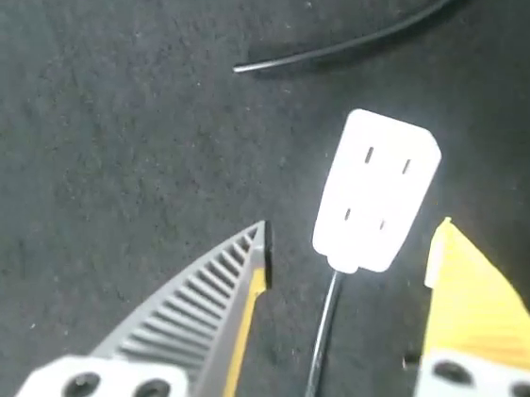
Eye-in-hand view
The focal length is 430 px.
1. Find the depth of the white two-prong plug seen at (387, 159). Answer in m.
From where the picture was taken, the white two-prong plug seen at (387, 159) is about 0.152 m away.
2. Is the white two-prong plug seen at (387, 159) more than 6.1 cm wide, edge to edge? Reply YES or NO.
NO.
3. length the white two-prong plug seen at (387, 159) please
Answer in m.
The estimated length of the white two-prong plug seen at (387, 159) is 0.060 m.
